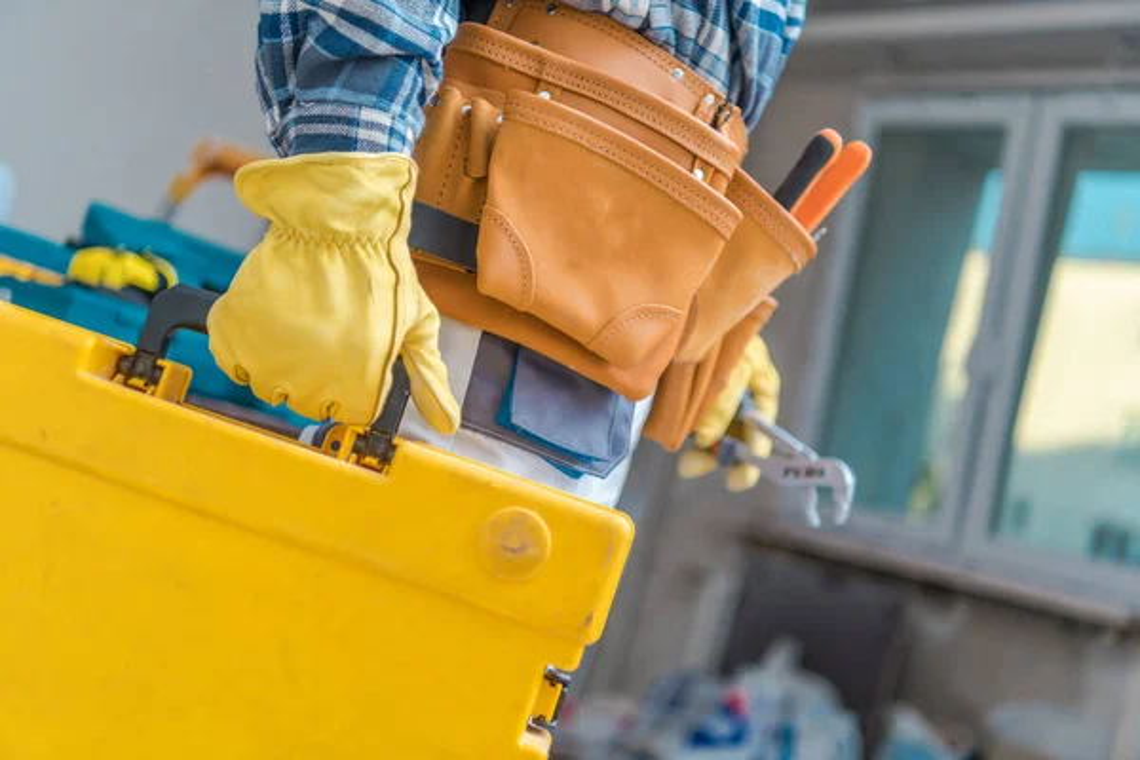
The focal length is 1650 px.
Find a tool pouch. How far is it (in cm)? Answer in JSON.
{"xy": [595, 230], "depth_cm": 119.5}
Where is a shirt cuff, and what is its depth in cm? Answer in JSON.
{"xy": [344, 130], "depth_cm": 108.4}
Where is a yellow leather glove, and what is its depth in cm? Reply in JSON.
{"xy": [331, 291], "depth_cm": 104.0}
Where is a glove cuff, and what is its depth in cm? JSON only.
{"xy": [333, 194], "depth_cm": 104.3}
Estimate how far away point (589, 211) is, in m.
1.192
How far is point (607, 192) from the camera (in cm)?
118.9
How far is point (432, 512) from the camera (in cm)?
101.0
